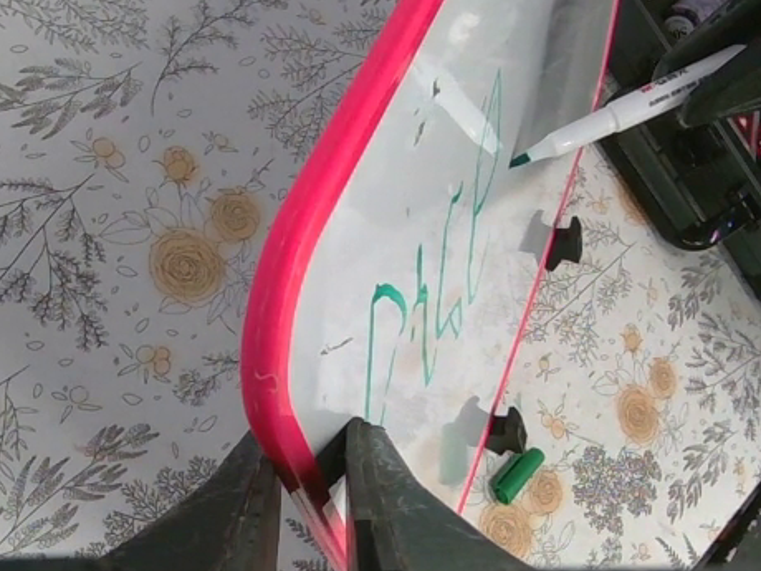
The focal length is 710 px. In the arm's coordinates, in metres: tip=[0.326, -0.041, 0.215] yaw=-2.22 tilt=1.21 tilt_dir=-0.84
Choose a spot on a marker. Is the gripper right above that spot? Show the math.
Marker: pixel (660, 96)
Spot straight below the gripper: (320, 441)
Error right in the picture ≈ 0.114 m
Error up in the picture ≈ 0.116 m
Picture right, in the arm's axes = (cos(yaw), sin(yaw)) = (cos(-2.22), sin(-2.22)) = (-0.605, -0.797)
Picture up, in the arm's axes = (-sin(yaw), cos(yaw)) = (0.797, -0.605)
Move = error right × picture right + error up × picture up = 0.114 × (-0.605, -0.797) + 0.116 × (0.797, -0.605) = (0.023, -0.161) m
Target = tip + move = (0.326, -0.041) + (0.023, -0.161) = (0.349, -0.202) m
Distance to move = √(0.023² + (-0.161)²) = 0.163 m
Lined up (within 0.02 m)? 0.163 ≥ 0.02, so no
